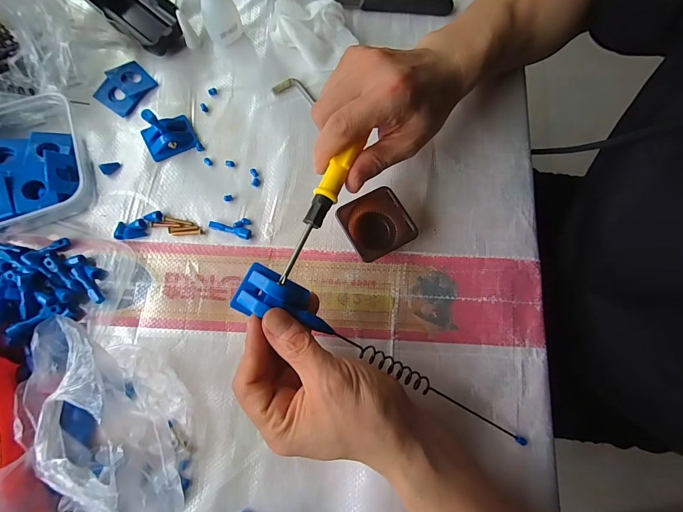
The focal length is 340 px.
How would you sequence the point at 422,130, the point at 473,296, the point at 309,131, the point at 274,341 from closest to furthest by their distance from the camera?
1. the point at 274,341
2. the point at 422,130
3. the point at 473,296
4. the point at 309,131

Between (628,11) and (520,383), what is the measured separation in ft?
1.067

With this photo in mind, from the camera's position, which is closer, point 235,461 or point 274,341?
point 274,341

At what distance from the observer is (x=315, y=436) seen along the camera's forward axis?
20.1 centimetres

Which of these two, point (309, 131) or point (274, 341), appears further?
point (309, 131)

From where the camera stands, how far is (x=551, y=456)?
267 mm

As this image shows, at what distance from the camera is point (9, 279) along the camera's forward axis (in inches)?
10.89

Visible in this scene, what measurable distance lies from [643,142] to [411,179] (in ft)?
0.554

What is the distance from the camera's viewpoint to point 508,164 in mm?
319

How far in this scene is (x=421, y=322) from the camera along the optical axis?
0.938ft

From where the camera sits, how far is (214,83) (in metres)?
0.336

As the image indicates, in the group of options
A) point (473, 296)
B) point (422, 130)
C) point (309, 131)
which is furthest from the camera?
point (309, 131)

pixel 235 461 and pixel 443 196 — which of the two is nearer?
pixel 235 461

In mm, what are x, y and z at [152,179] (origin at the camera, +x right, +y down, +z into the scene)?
(-176, -71, 314)

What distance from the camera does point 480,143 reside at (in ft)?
1.068

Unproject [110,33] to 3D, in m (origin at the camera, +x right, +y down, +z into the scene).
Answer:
(-0.232, -0.224, 0.340)

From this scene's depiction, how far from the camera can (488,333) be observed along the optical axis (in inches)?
11.19

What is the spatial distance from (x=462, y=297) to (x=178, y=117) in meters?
0.310

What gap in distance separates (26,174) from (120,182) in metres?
0.069

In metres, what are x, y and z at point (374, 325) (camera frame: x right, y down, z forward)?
(0.028, 0.059, 0.285)

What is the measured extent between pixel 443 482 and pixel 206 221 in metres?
0.269

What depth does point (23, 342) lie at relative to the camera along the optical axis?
0.269 meters
